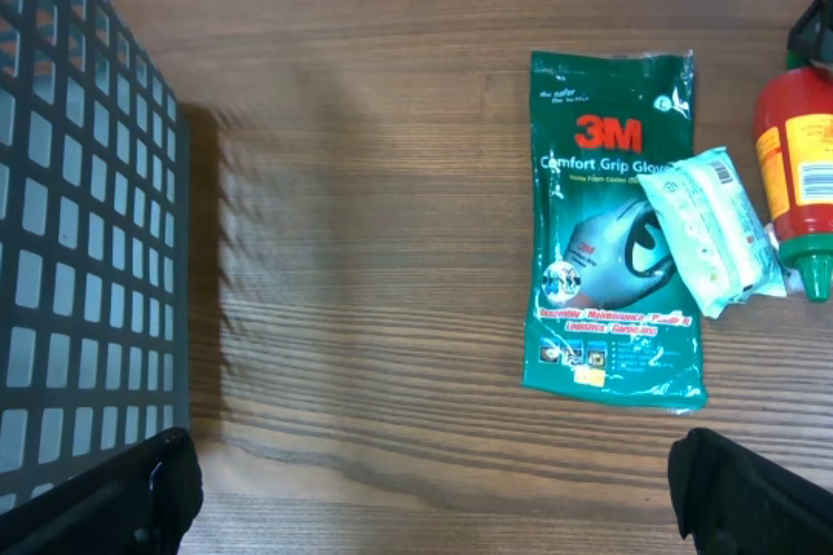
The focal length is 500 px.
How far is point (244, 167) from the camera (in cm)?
45.4
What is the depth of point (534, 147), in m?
0.42
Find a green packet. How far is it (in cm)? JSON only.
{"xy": [614, 322], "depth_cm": 37.9}
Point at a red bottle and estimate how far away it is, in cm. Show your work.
Location: (802, 128)
Edges: (802, 68), (802, 281)
Apparent size = 281 - 68 = 213 px
Physical size ≈ 16.4 cm
Depth = focal length · physical size / apparent size = 500 · 16.4 / 213 = 38.5 cm
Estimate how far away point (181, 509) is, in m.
0.09
